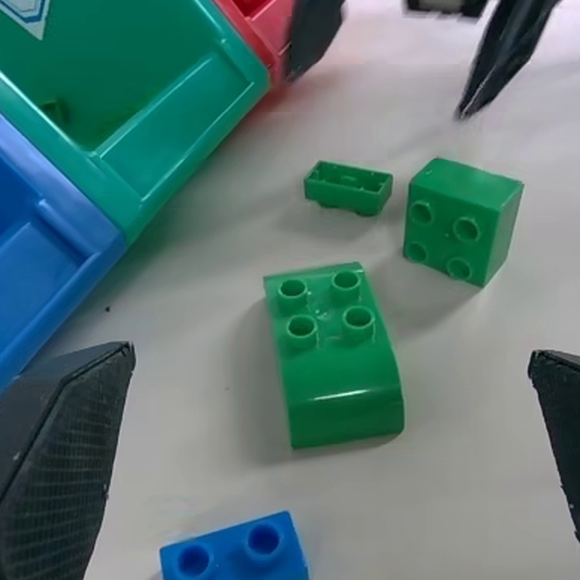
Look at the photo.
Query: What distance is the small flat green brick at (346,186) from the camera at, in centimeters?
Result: 23.4
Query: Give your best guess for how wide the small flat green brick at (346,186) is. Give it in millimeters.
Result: 18
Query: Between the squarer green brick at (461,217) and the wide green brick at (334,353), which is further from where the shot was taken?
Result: squarer green brick
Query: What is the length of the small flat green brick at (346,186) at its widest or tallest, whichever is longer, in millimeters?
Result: 35
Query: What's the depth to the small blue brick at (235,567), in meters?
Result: 0.131
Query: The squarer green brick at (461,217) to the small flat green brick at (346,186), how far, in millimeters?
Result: 58
